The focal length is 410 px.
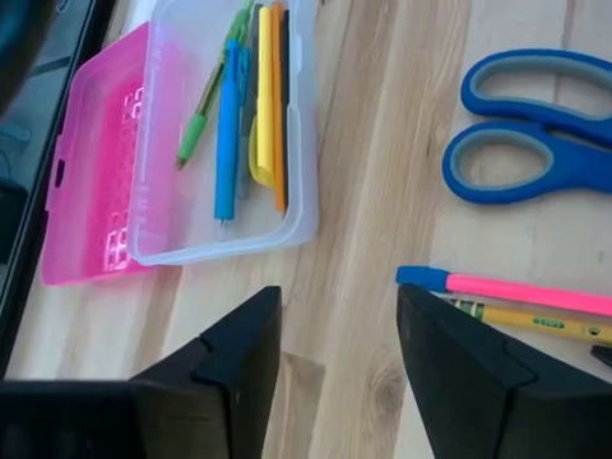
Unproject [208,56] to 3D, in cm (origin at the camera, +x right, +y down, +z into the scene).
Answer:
(-7.8, -13.8, 33.0)

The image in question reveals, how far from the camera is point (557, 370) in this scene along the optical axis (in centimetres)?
6.2

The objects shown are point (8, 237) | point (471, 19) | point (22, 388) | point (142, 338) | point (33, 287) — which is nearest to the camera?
point (22, 388)

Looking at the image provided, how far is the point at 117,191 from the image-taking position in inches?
14.21

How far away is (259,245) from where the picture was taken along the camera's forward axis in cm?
22.1

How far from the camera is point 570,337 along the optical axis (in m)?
0.160

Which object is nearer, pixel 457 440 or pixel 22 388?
pixel 22 388

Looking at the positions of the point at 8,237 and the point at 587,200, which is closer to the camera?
the point at 587,200

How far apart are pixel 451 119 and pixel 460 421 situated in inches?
6.76

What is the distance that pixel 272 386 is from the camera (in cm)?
9.1

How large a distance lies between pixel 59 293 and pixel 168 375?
1.287ft

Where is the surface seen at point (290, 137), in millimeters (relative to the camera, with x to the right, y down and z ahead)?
(-9, -50, 227)

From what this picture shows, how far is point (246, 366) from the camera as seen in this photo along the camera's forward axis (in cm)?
6.9

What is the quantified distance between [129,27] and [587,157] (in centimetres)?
44.0

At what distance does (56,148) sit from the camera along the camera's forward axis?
383 mm

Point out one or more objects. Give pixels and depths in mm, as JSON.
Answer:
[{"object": "yellow pencil", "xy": [588, 333], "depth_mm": 155}, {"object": "pink pencil", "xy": [556, 300], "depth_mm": 162}]

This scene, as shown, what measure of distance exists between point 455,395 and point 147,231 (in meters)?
0.249

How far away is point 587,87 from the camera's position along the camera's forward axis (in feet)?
0.585
